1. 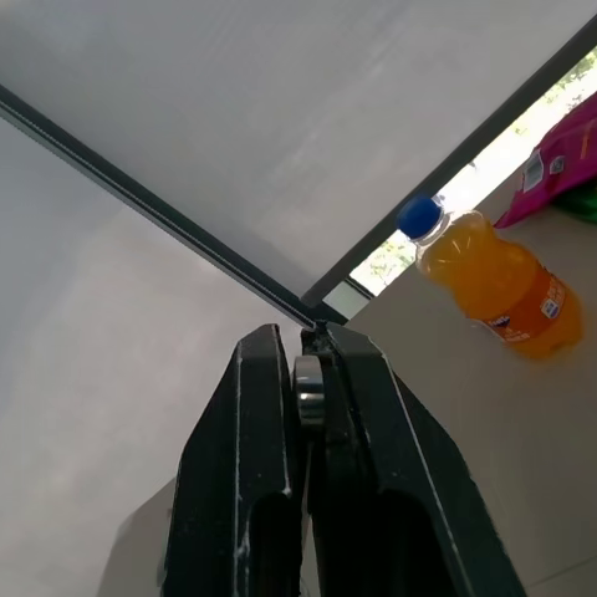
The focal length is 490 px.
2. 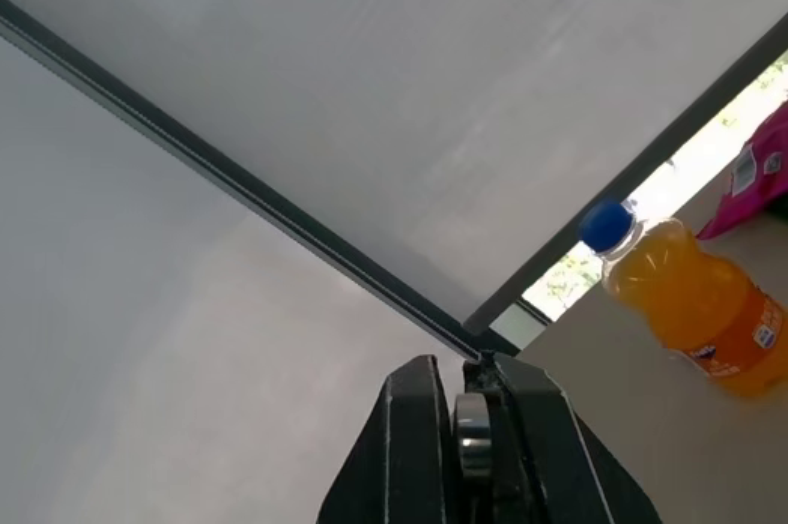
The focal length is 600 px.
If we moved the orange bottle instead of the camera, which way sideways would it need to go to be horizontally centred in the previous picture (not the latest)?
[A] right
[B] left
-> [B]
